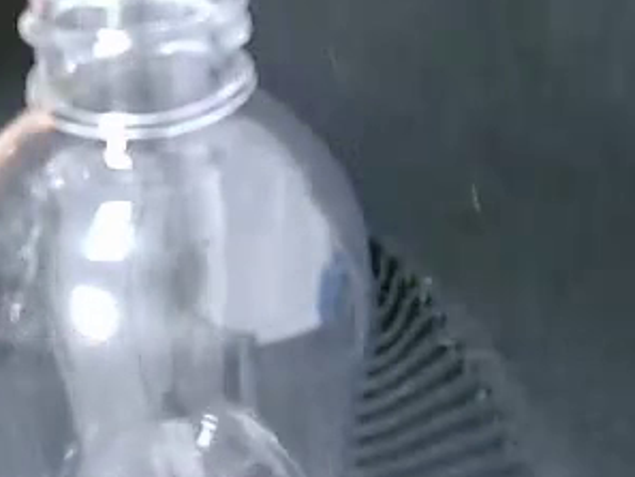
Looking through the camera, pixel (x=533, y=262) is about twenty centimetres away.
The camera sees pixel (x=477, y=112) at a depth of twenty centimetres.
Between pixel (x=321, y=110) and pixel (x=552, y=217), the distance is five centimetres.
